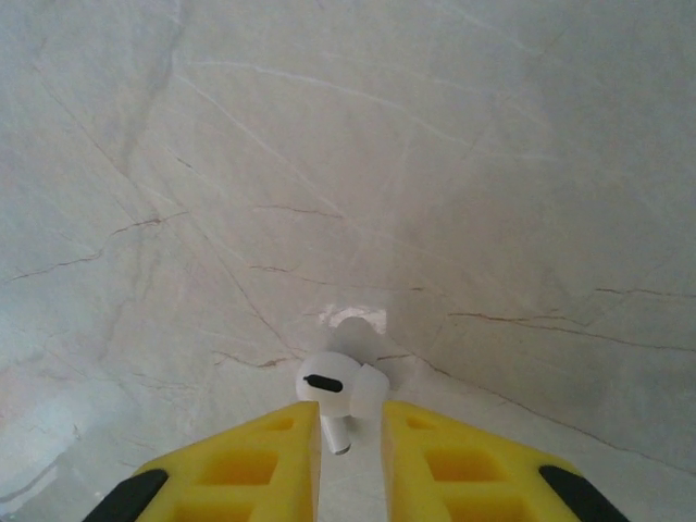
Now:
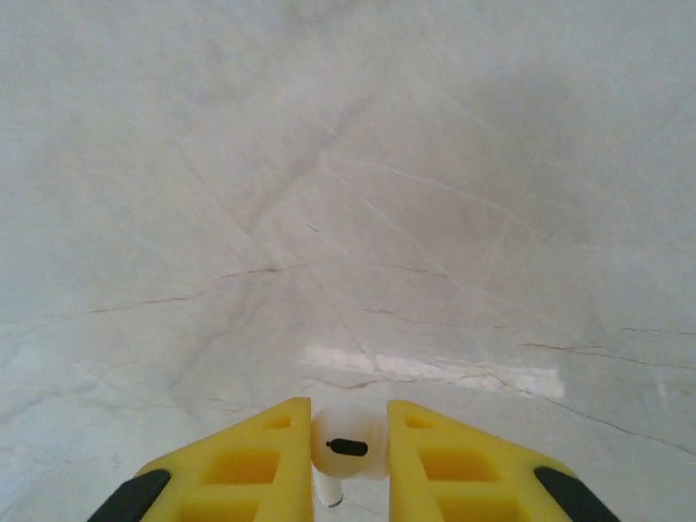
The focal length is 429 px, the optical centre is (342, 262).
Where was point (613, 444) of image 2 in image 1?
[593, 460]
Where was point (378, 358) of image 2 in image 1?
[283, 330]
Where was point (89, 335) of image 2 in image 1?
[24, 302]
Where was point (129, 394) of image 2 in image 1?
[70, 365]
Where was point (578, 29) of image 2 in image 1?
out of view
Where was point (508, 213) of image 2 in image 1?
[409, 114]
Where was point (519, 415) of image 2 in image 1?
[459, 412]
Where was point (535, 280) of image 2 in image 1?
[459, 216]
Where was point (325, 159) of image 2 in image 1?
[179, 64]
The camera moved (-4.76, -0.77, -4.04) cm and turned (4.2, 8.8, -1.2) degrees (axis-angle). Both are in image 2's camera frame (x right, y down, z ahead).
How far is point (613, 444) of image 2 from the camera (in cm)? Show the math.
Same point in image 1: (593, 460)
Lens distortion: small
Corrected for the turn = (593, 460) rotated by (-4.2, -8.8, 1.2) degrees = (514, 488)
Disparity in x = 514 - 613 = -99 px
Pixels from centre = 514 - 342 = 172 px
Depth = (focal length * move right - pixels from centre * move ahead) / disparity = (429 * (-4.76) - 172 * (-4.04)) / (-99) = (-2042.04 - (-694.88)) / (-99) = -1347.16 / (-99) = 13.6 cm
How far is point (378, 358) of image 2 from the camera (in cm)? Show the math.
Same point in image 1: (283, 330)
Lens distortion: small
Corrected for the turn = (283, 330) rotated by (-4.2, -8.8, 1.2) degrees = (211, 364)
Disparity in x = 211 - 378 = -167 px
Pixels from centre = 211 - 342 = -131 px
Depth = (focal length * move right - pixels from centre * move ahead) / disparity = (429 * (-4.76) - (-131) * (-4.04)) / (-167) = (-2042.04 - 529.24) / (-167) = -2571.28 / (-167) = 15.4 cm
